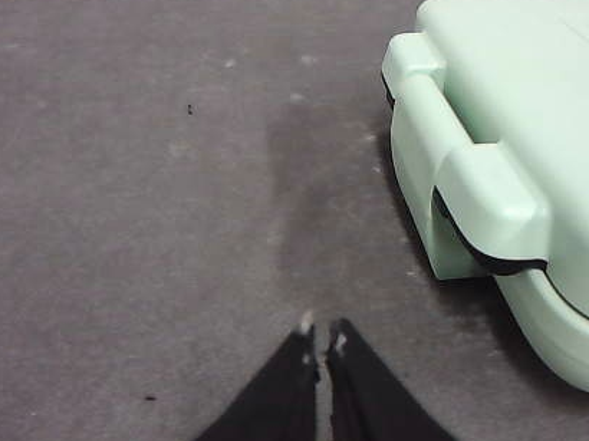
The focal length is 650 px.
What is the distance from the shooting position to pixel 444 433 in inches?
3.28

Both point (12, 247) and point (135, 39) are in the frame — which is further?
point (135, 39)

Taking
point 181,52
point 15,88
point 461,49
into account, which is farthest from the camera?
point 181,52

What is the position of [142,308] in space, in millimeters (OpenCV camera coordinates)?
(-67, 39, 295)

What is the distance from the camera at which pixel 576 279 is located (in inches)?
8.30

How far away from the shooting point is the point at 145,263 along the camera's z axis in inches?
12.60

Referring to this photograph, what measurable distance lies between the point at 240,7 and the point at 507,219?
0.472 meters

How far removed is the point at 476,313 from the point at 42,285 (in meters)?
0.197

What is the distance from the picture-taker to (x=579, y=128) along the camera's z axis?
24.7 cm

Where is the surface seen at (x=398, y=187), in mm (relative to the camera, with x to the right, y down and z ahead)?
(60, -19, 371)

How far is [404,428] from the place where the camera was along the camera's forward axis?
0.273ft

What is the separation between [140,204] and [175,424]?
146 millimetres

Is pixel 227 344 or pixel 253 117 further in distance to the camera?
pixel 253 117

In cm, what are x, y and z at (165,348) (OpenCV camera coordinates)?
(-5.3, 5.3, 27.6)

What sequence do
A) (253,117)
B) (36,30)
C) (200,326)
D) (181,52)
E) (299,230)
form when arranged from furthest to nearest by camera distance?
(36,30) > (181,52) > (253,117) > (299,230) > (200,326)

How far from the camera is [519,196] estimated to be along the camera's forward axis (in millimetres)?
225

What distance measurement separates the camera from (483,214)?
0.227 metres

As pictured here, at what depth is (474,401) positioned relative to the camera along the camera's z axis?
25.1 centimetres

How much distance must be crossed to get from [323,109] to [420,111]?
163 mm

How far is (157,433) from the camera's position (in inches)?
9.61

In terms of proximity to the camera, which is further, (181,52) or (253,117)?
(181,52)

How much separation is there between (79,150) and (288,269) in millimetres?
173

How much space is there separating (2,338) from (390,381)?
0.234m
